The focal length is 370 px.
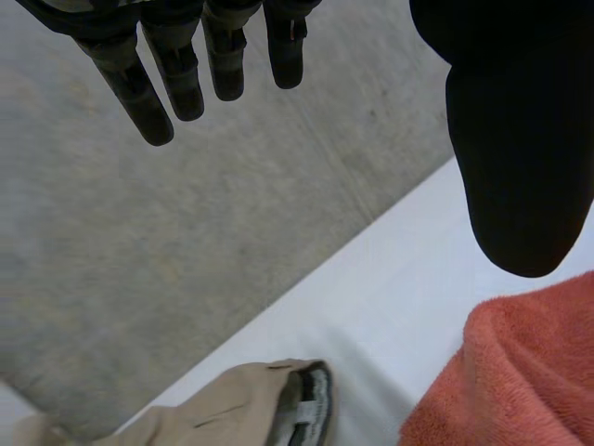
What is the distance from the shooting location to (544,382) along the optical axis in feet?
0.804

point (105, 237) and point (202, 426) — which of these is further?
point (105, 237)

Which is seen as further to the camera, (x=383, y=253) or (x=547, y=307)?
(x=383, y=253)

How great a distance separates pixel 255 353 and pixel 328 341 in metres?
0.124

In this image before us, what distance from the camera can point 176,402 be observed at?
0.515m

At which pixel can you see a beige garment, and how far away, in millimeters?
(233, 409), 357 millimeters

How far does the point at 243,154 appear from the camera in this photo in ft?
1.801

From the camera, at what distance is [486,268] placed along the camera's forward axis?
1.249ft

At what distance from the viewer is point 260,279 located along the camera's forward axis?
0.584 m

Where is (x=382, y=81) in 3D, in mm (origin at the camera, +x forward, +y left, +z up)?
(596, -139, 238)

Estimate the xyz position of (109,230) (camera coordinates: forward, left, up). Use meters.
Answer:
(0.509, 0.265, -0.007)

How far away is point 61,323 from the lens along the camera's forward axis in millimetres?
508

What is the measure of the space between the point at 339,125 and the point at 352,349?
353 mm

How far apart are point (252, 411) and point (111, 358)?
0.325 metres

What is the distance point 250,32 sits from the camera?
528 millimetres

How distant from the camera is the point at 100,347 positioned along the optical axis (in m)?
0.527

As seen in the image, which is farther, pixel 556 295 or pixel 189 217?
pixel 189 217

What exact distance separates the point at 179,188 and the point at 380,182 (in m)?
0.326
